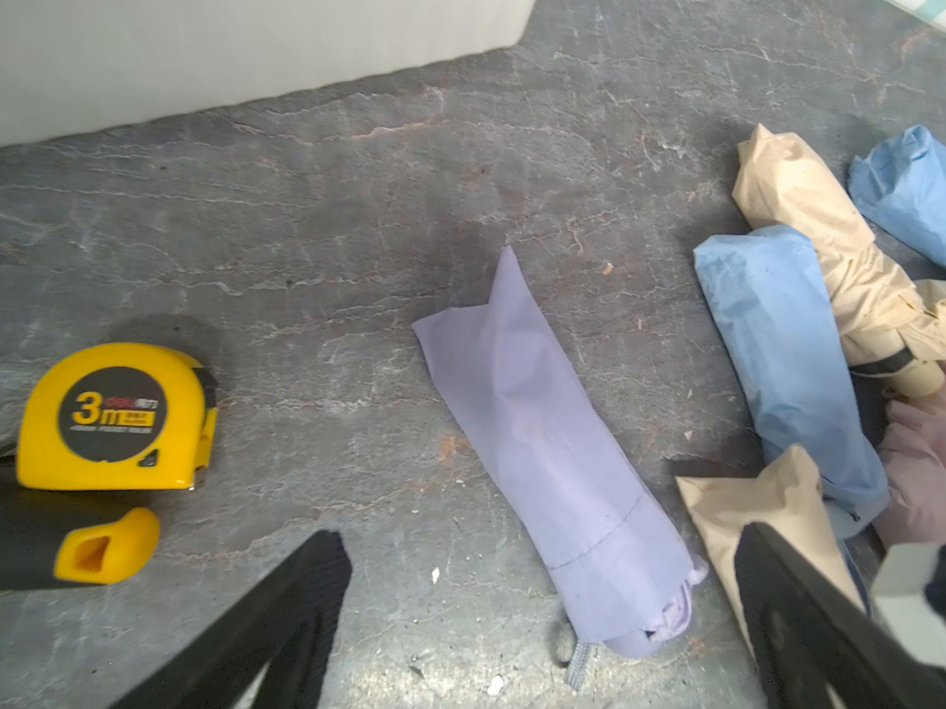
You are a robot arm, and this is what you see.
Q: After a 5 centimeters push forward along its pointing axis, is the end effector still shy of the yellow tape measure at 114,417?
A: yes
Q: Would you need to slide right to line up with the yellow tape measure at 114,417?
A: no
